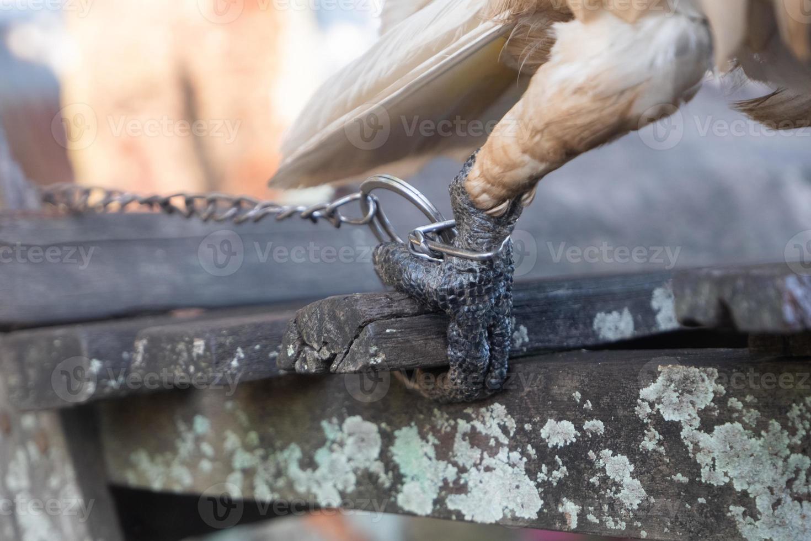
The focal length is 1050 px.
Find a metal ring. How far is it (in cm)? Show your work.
Position in the image: (404, 192)
Opposite edges: (360, 189), (452, 233)
Apparent span = sqrt((452 - 360)^2 + (233 - 189)^2) = 102 px
Physical span ≈ 2.6 cm
Depth = focal length * physical span / apparent span = 1050 * 2.6 / 102 = 26.8 cm
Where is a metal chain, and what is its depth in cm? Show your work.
Position in the image: (256, 211)
Opposite edges: (39, 191), (506, 240)
Apparent span = sqrt((506 - 39)^2 + (240 - 191)^2) = 470 px
Physical span ≈ 14.6 cm
Depth = focal length * physical span / apparent span = 1050 * 14.6 / 470 = 32.6 cm
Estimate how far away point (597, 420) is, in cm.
24.5
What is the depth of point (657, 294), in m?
0.304
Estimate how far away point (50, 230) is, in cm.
35.9
